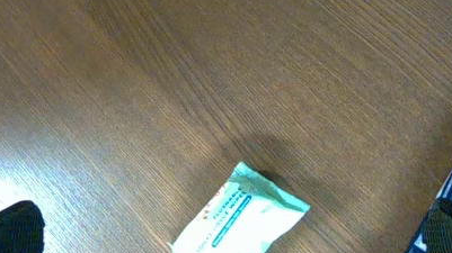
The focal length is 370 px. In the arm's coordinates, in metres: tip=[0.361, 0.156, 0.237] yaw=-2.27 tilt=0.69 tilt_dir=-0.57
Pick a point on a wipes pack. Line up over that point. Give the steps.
Wipes pack: at (250, 213)
Going straight down, the gripper lands at: (273, 191)
Error right in the image ≈ -0.018 m
Error up in the image ≈ -0.016 m
Image right, in the arm's axes = (cos(yaw), sin(yaw)) = (cos(-2.27), sin(-2.27)) = (-0.644, -0.765)
Image up, in the arm's axes = (-sin(yaw), cos(yaw)) = (0.765, -0.644)
Move = error right * image right + error up * image up = -0.018 * (-0.644, -0.765) + (-0.016) * (0.765, -0.644) = (-0.001, 0.024) m
Goal = tip + move = (0.361, 0.156) + (-0.001, 0.024) = (0.360, 0.180) m
Length of the move = sqrt((-0.001)^2 + 0.024^2) = 0.024 m
Lined up before the move (within 0.02 m)? 0.024 >= 0.02, so no
